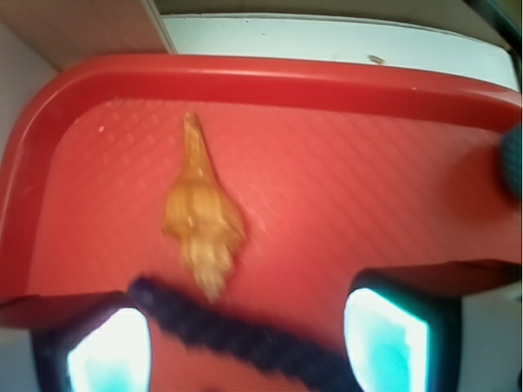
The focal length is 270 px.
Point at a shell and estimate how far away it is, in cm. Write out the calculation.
Position in the image: (202, 214)
Endpoints: (163, 224), (226, 196)
Span in the image = √((226 − 163)² + (224 − 196)²) = 69 px
Actual span ≈ 2.9 cm
Distance from the camera = focal length × actual span ÷ span in the image = 270 × 2.9 ÷ 69 = 11.3 cm
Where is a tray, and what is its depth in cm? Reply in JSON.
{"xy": [343, 82], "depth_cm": 11.6}
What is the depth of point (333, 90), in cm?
12.0
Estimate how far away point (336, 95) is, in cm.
12.2
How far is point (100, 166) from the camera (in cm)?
13.1
